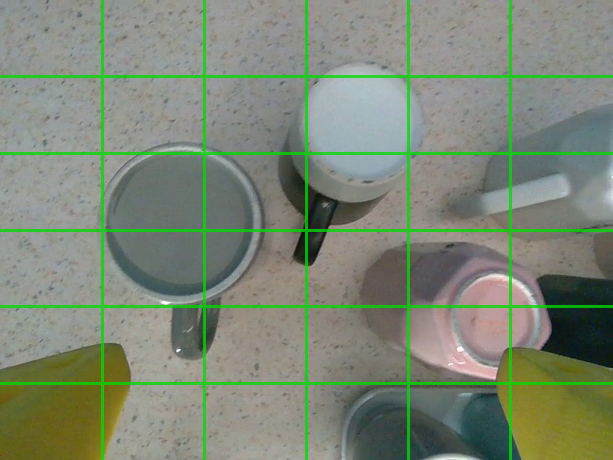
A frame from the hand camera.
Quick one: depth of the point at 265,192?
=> Approximately 11in.
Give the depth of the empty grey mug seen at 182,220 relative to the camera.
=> Approximately 7in.
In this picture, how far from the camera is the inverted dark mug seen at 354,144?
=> Approximately 8in.
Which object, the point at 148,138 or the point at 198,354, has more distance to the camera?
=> The point at 148,138.
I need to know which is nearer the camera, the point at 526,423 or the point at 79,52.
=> The point at 526,423.
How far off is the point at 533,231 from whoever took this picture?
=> Approximately 11in.
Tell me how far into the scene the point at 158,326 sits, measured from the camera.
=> Approximately 11in.
